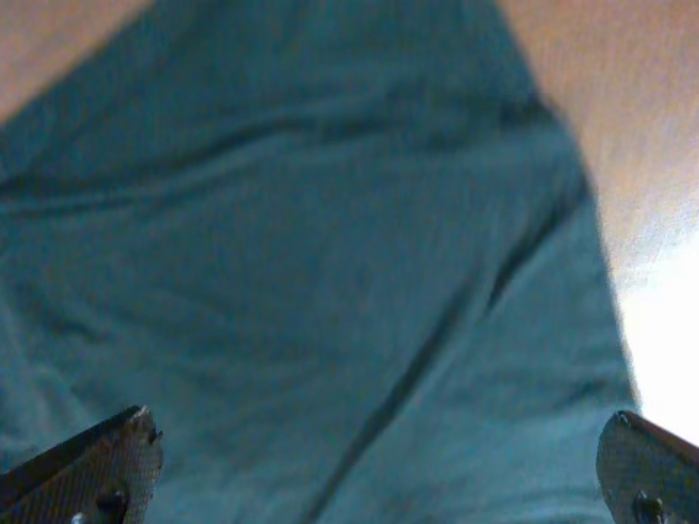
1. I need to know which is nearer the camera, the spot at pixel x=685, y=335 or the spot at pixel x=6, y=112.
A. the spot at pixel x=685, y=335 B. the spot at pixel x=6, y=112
A. the spot at pixel x=685, y=335
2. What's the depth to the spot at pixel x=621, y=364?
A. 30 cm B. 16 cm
A. 30 cm
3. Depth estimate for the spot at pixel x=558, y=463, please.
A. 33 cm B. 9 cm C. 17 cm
A. 33 cm
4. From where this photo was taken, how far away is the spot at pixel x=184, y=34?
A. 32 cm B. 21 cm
A. 32 cm
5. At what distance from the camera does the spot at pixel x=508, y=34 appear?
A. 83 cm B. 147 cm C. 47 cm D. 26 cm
D. 26 cm
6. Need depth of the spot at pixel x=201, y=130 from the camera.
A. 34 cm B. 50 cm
A. 34 cm
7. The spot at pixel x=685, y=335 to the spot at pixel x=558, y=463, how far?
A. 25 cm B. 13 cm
B. 13 cm
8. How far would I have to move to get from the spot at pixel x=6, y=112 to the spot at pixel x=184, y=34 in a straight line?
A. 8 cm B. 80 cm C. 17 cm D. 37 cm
C. 17 cm
